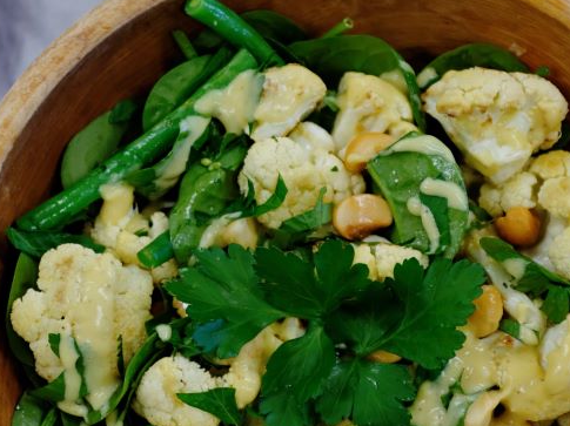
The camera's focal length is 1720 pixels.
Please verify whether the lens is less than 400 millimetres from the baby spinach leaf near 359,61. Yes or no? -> no
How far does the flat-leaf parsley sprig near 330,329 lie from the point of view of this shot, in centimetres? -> 52
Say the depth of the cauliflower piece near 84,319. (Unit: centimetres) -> 53
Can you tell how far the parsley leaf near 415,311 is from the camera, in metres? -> 0.51
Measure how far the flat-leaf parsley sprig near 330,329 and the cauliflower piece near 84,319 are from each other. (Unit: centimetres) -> 8
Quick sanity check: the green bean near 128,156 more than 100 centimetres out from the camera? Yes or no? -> no
